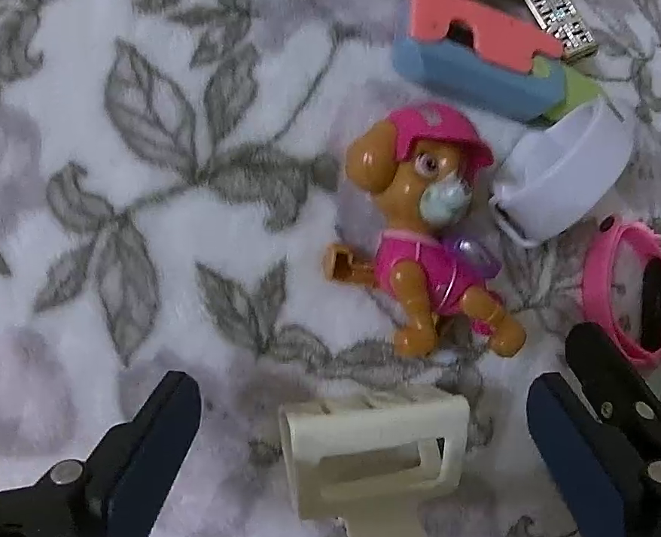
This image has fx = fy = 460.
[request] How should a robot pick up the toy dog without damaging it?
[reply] Grip it gently around the body rather than pulling on its legs or head.
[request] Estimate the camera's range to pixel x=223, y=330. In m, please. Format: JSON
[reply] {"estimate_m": 0.140}
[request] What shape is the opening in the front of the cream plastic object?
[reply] It is roughly a rectangle.
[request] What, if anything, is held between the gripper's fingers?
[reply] Nothing appears to be held.
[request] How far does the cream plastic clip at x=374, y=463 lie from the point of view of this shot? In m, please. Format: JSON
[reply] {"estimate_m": 0.130}
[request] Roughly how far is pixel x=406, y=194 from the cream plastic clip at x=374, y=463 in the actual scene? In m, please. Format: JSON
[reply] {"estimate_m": 0.080}
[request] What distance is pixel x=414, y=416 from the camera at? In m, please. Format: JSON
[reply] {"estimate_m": 0.120}
